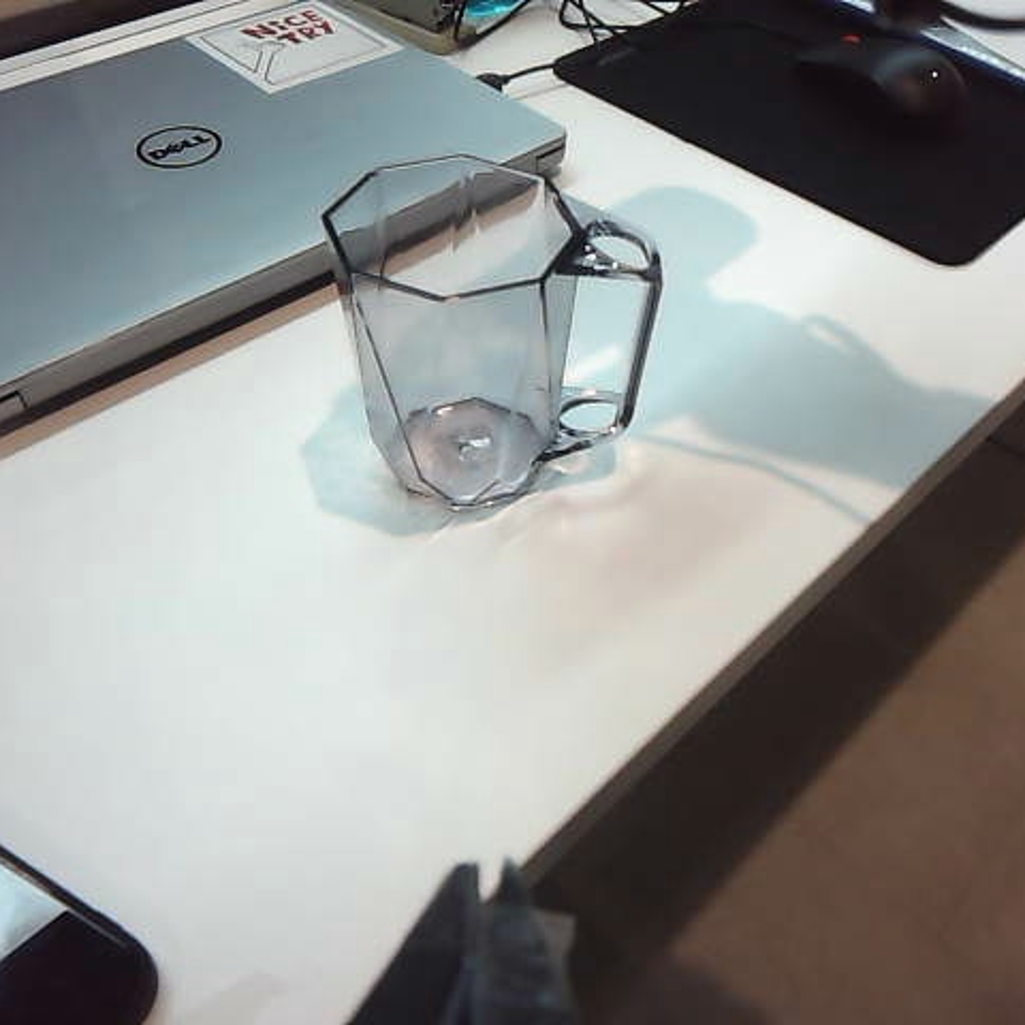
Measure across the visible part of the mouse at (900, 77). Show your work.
Actual size ≈ 9.3 cm
Endpoints: (823, 44), (964, 105)
Size in pixels = √((964 - 823)² + (105 - 44)²) = 154 px
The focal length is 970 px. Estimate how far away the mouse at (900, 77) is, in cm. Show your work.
Distance = focal length × actual size / size in pixels = 970 × 9.3 / 154 = 58.6 cm
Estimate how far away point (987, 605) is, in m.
1.33
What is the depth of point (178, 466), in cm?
37.2
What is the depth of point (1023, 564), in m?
1.39
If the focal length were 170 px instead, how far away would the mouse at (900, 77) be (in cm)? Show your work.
Distance = focal length × actual size / size in pixels = 170 × 9.3 / 154 = 10.3 cm
